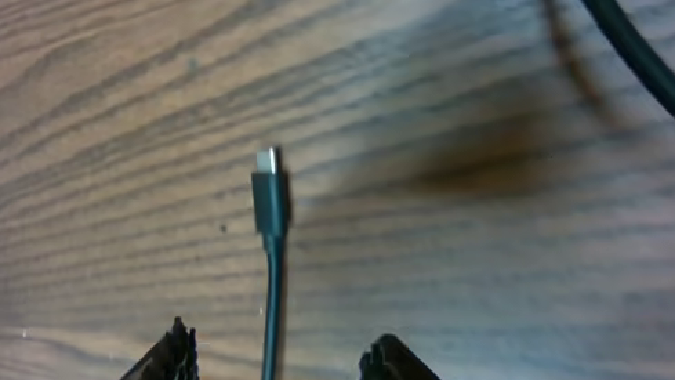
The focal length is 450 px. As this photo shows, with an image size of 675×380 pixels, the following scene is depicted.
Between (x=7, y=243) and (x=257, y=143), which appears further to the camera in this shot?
(x=7, y=243)

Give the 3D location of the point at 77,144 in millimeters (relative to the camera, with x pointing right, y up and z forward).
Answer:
(-104, 18, 169)

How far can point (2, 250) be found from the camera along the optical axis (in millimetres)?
196

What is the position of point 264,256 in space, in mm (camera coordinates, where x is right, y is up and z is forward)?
(-26, -23, 153)

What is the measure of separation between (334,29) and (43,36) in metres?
0.119

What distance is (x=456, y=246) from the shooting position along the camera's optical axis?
0.134m

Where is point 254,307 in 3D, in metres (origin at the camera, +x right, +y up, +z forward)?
(-0.030, -0.042, 0.159)

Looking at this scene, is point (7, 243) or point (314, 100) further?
point (7, 243)

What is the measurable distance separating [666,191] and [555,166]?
0.081 ft

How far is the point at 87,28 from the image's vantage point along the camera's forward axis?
156mm

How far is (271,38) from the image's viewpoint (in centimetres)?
13.7

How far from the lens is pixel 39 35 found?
0.164 metres

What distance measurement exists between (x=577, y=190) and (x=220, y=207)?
10.9 centimetres

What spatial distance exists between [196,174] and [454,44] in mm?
93

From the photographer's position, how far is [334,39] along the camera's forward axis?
0.431ft

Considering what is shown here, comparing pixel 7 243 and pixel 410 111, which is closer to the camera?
pixel 410 111

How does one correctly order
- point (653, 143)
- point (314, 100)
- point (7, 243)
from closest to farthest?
point (653, 143) < point (314, 100) < point (7, 243)

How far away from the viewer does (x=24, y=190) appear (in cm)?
18.4

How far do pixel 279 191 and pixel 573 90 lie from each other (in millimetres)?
85

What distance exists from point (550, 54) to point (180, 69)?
0.365ft

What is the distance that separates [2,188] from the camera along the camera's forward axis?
0.616 ft

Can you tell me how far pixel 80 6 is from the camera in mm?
155

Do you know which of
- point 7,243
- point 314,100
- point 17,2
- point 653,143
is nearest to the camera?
point 653,143
